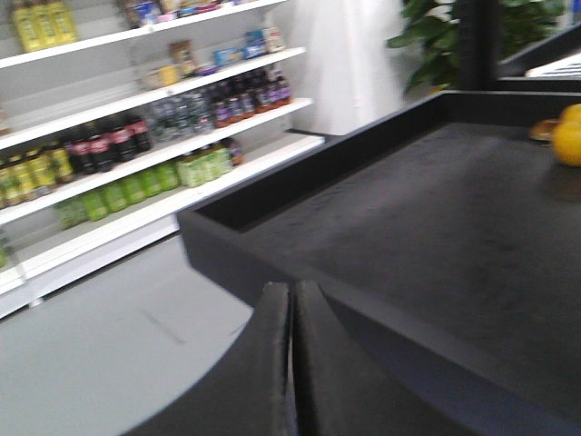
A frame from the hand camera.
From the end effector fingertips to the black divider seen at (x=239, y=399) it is 5.4 centimetres.
